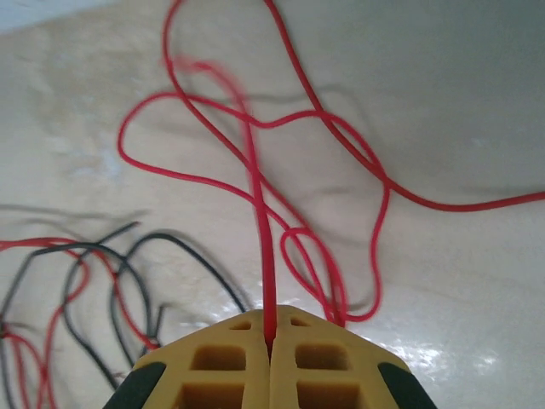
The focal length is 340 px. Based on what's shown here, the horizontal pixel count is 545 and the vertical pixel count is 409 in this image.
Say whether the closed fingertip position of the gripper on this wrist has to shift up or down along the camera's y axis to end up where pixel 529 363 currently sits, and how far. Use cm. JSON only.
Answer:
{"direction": "down", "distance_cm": 3.6}

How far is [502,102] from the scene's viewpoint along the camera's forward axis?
13.8cm

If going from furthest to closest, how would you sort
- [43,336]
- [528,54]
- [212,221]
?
[43,336], [212,221], [528,54]

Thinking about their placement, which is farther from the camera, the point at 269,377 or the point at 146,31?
the point at 146,31

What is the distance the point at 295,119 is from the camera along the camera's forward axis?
0.164 metres

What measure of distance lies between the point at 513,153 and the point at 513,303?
0.064m

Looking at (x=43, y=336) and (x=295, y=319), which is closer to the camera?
(x=295, y=319)

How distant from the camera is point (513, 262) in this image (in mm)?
142

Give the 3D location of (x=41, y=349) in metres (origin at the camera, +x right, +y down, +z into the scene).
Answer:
(-0.160, 0.103, 0.233)

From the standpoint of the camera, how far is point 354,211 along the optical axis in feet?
0.524

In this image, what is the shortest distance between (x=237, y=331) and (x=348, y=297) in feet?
0.332

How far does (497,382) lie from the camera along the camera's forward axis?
14.8cm

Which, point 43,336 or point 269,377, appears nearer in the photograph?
point 269,377

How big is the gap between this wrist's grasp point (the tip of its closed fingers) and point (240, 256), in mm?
88

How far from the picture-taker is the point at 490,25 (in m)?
0.136

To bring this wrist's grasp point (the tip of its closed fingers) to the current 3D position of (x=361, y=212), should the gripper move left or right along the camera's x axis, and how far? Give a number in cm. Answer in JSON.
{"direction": "right", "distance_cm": 4.2}

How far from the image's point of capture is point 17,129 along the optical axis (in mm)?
219

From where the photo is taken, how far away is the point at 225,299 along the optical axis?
185mm

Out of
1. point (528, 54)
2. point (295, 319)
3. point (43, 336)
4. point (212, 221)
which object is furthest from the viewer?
point (43, 336)

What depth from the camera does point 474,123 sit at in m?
0.141

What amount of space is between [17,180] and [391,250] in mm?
240

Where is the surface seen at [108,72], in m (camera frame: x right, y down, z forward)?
(-0.094, -0.075, 0.194)

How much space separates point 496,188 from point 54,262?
0.256m

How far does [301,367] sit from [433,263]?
104 mm

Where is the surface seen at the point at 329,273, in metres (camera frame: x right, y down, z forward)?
(0.029, 0.035, 0.166)

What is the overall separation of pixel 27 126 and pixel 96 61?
6.8cm

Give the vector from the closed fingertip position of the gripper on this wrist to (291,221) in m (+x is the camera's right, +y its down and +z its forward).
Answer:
(0.010, -0.025, 0.076)
